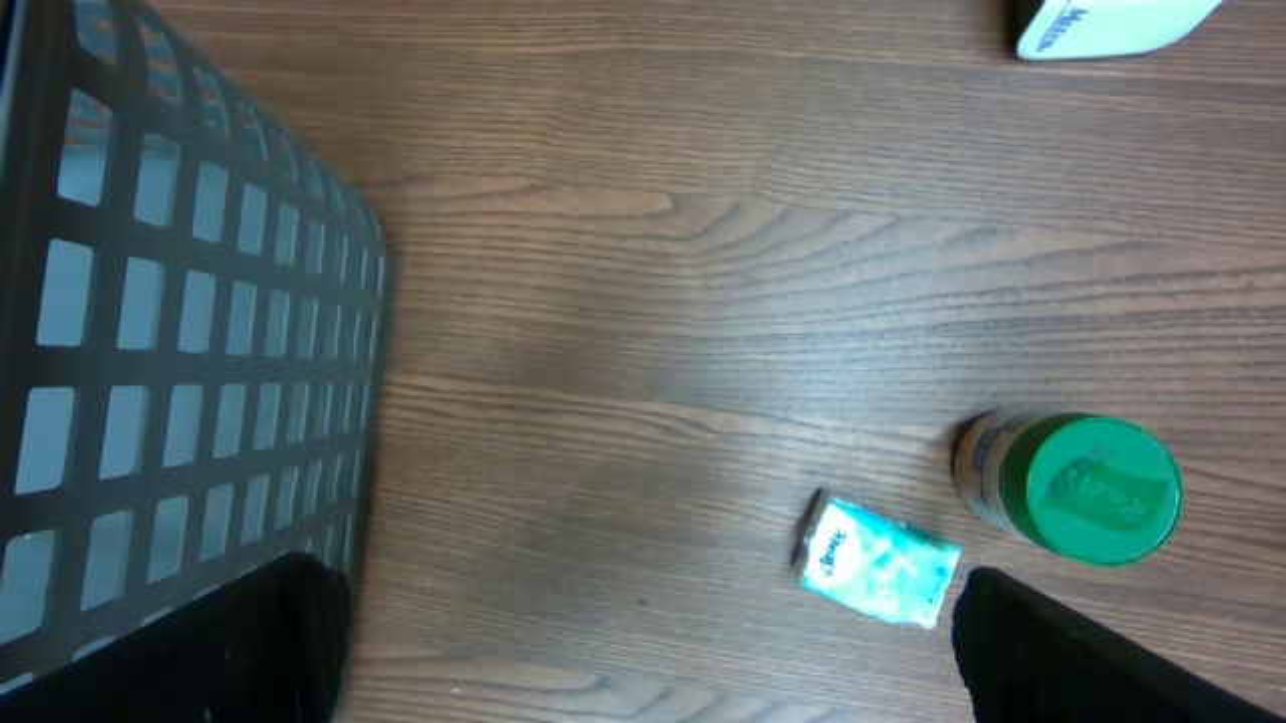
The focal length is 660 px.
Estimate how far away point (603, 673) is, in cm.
38.1
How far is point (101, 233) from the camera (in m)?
0.165
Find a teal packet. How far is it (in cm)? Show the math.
Location: (873, 563)
Opposite edges: (802, 534), (945, 594)
Size in pixels = √((945 − 802)² + (594 − 534)²) = 155 px
Physical size ≈ 7.8 cm
Depth = focal length × physical size ÷ size in pixels = 660 × 7.8 ÷ 155 = 33.2 cm
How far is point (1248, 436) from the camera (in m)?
0.356
